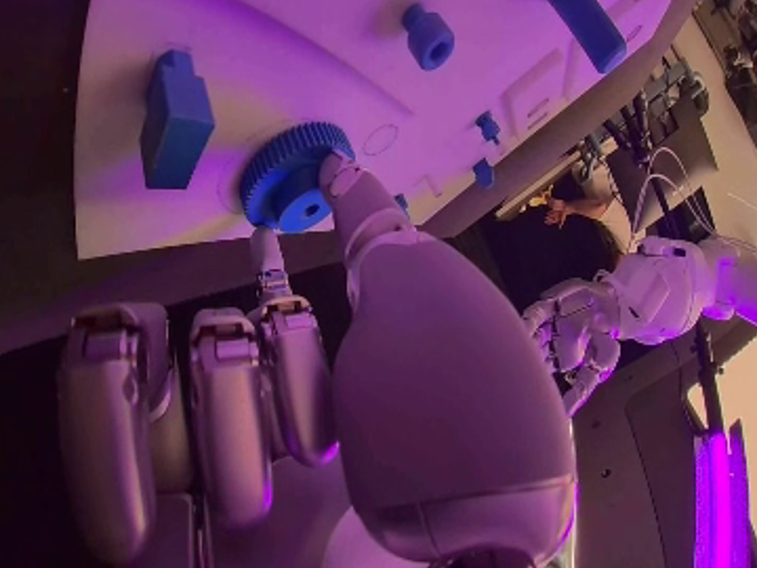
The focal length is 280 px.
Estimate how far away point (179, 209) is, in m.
0.119
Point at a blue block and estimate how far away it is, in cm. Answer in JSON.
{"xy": [177, 125], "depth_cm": 5.4}
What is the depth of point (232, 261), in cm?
20.0
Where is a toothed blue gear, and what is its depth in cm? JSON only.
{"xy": [280, 188], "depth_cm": 12.7}
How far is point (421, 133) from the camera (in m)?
0.172
